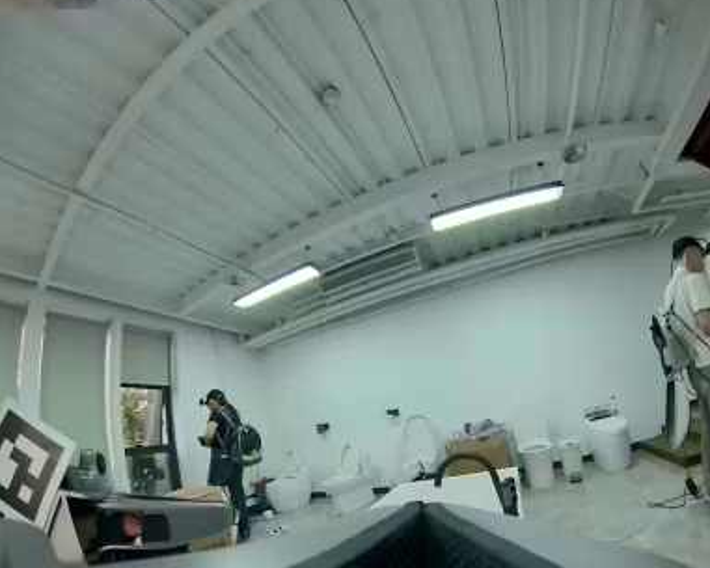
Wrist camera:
Operator: What's the depth to the surface at 567,468?
A: 2.27 m
B: 0.82 m
C: 1.36 m
D: 3.78 m
Robot: A
Operator: At what distance from the camera does the surface at 649,196 appear?
A: 2.92 m
B: 0.88 m
C: 1.60 m
Robot: A
Operator: Give the depth of the surface at 317,567 relative to the camera.
A: 0.05 m
B: 0.11 m
Robot: A
Operator: Under 6 m from the camera, the surface at 185,164?
A: Yes
B: No
Robot: A
Operator: What's the distance between the surface at 347,237 and the surface at 191,216?
A: 1.35 m
B: 2.04 m
Robot: B
